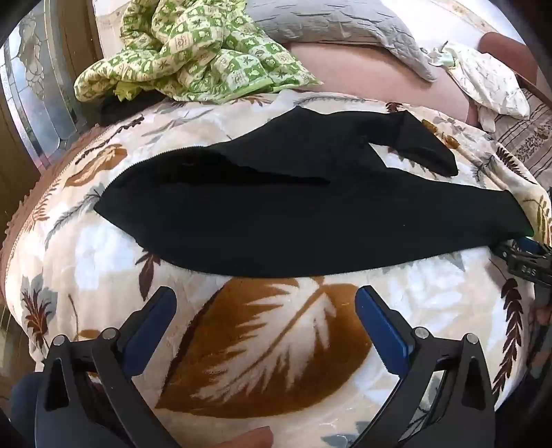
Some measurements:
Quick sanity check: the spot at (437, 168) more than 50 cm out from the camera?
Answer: no
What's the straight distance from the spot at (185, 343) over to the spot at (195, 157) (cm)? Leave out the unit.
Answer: 14.6
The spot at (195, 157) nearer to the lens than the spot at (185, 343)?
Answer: no
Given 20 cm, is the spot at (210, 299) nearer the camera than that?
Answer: yes
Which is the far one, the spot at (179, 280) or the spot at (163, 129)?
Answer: spot at (163, 129)
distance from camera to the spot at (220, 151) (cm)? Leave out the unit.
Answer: 17.4
